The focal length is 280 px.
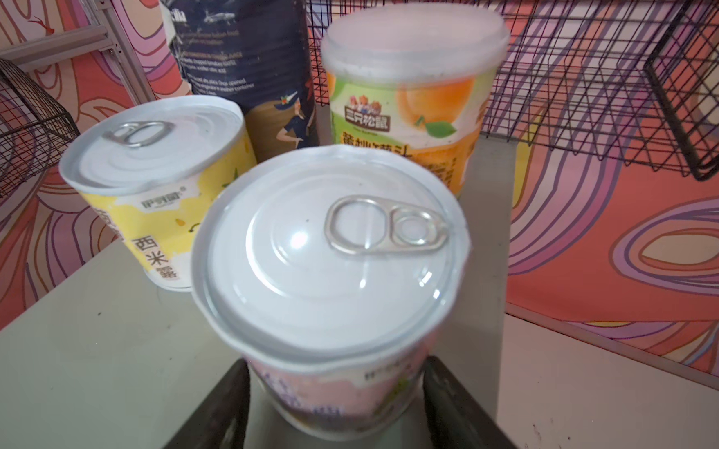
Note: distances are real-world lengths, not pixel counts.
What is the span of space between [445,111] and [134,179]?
119 mm

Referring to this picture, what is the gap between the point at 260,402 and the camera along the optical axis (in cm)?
10.2

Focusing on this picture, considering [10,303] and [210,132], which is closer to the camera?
[210,132]

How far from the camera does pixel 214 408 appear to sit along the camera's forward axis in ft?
0.23

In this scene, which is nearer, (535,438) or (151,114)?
(151,114)

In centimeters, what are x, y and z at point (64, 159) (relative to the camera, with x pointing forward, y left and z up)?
(10.1, 12.3, 2.6)

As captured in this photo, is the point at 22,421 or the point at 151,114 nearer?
the point at 22,421

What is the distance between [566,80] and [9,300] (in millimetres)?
945

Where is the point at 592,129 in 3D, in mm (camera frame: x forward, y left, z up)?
(341, -264, 103)

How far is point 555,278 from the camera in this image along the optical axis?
1.584 feet

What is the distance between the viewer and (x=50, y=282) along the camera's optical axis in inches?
20.11

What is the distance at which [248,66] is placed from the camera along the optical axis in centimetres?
12.9

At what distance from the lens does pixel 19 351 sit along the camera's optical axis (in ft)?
0.36

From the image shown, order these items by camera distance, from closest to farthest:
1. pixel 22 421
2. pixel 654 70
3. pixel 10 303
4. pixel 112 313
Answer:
pixel 22 421, pixel 112 313, pixel 654 70, pixel 10 303

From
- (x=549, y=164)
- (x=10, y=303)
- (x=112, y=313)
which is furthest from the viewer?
(x=10, y=303)

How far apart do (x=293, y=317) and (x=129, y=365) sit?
0.333 feet

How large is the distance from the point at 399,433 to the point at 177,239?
0.368 ft

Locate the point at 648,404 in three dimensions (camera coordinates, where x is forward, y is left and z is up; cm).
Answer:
(43.2, -39.4, -23.1)

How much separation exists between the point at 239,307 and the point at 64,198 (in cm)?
71.7

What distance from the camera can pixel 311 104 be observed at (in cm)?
16.7

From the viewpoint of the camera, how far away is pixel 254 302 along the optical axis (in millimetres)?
64

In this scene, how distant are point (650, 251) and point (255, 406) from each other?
0.51 meters

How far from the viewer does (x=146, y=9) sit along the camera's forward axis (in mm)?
448
